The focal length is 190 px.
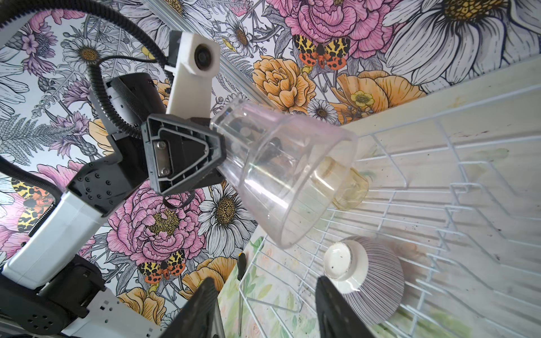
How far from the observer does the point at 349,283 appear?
0.240m

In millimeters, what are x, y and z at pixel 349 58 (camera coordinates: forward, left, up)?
(468, -208, 280)

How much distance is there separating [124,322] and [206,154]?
0.406 meters

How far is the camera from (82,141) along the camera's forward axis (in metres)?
0.617

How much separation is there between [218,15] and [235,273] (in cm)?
80.6

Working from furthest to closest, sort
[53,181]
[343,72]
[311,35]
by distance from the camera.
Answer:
[53,181] → [343,72] → [311,35]

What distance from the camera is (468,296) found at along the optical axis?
8.03 inches

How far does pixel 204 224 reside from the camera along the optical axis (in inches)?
29.47

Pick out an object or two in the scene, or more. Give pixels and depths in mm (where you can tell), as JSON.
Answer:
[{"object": "ribbed bowl", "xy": [369, 279], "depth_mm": 231}, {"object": "screwdriver", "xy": [241, 263], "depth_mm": 645}, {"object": "clear tumbler", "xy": [286, 181]}]

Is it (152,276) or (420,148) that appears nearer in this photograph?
(420,148)

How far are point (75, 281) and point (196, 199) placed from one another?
435 millimetres

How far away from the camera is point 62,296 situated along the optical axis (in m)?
0.295

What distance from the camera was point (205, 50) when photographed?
18.7 cm

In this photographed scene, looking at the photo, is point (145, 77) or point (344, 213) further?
point (344, 213)

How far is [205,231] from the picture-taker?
749 mm

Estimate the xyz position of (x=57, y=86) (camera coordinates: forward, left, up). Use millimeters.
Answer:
(595, 650, 273)

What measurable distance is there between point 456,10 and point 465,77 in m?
0.125

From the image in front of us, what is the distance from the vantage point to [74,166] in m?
0.609
